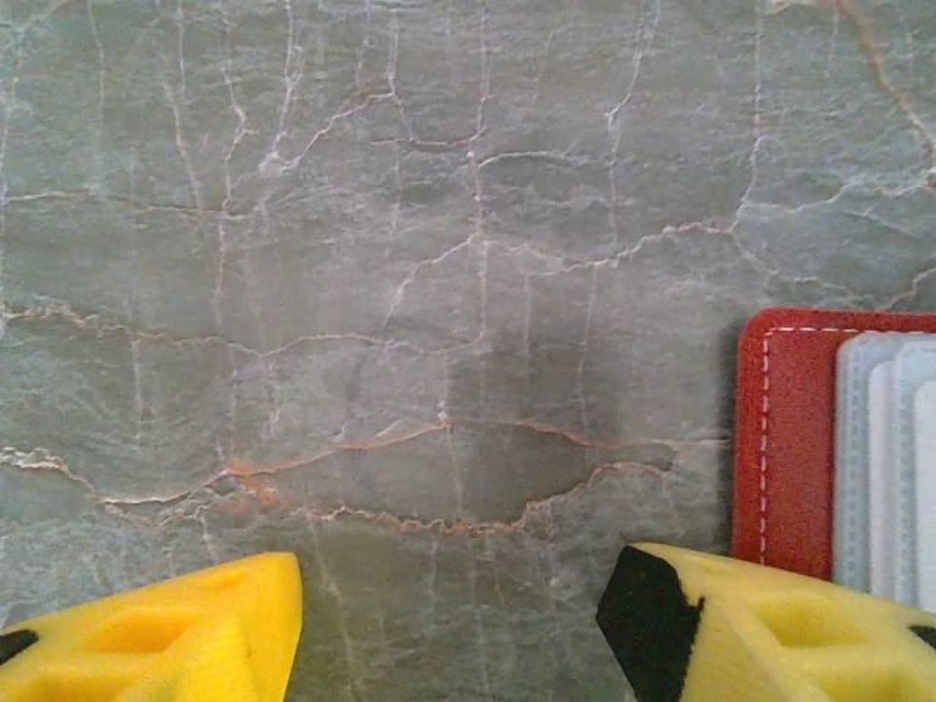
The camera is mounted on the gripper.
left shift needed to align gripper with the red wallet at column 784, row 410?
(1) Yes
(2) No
(2)
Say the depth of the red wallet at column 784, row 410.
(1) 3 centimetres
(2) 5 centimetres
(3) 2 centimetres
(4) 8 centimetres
(4)
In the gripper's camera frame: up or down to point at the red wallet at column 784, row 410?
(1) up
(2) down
(1)
